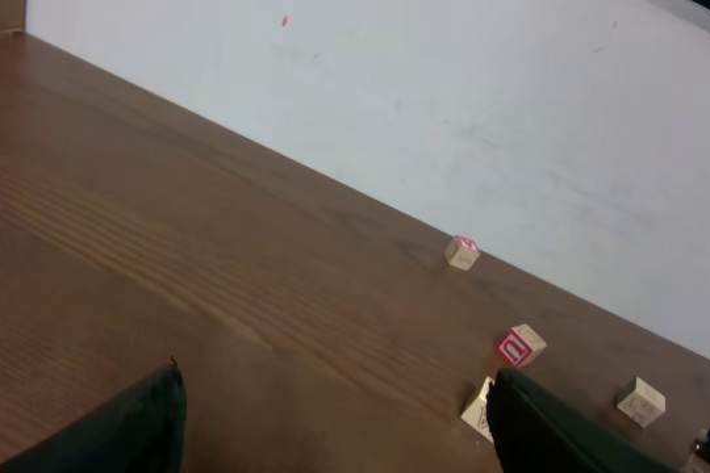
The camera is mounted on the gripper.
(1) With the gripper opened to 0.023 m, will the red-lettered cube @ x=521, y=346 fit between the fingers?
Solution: Nope
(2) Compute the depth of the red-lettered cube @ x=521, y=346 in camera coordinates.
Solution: Around 41.4 cm.
